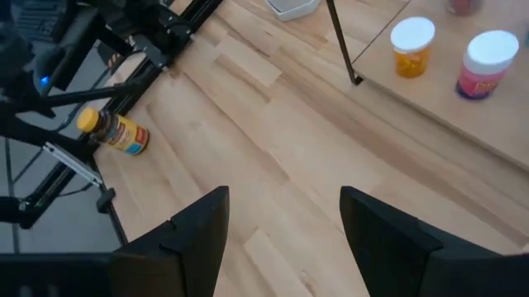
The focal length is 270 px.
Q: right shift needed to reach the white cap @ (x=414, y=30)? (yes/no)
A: Yes
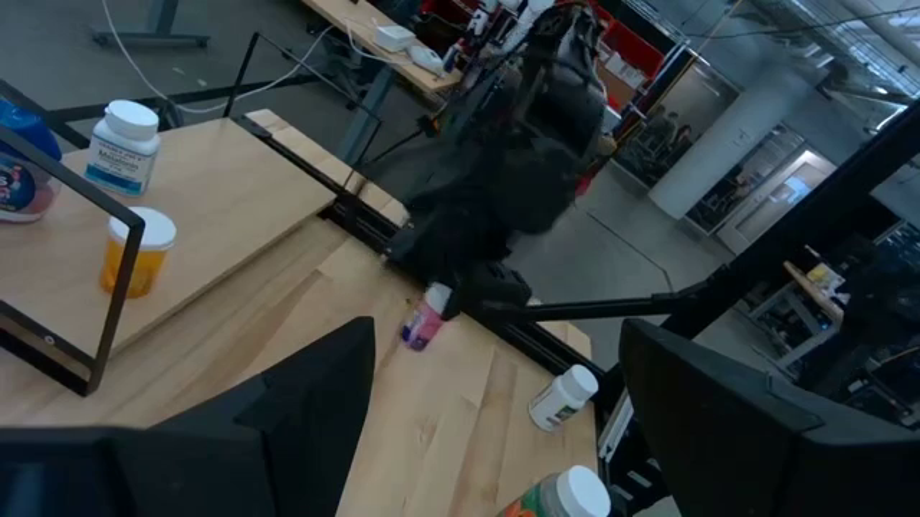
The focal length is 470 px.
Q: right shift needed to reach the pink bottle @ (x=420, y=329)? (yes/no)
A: No
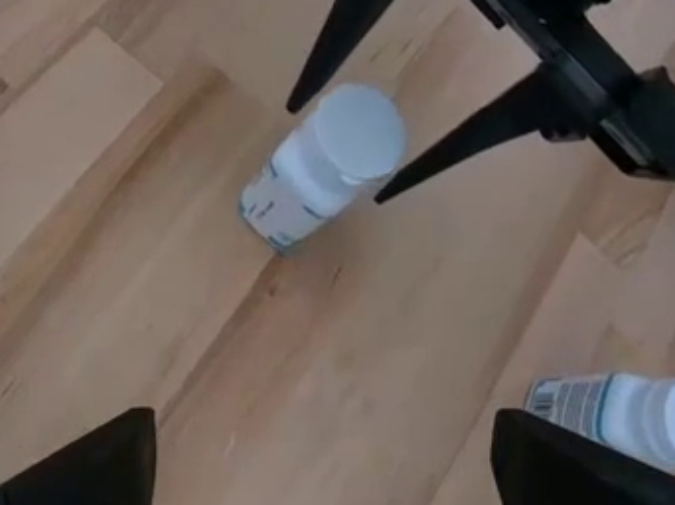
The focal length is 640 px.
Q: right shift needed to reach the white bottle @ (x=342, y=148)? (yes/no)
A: Yes
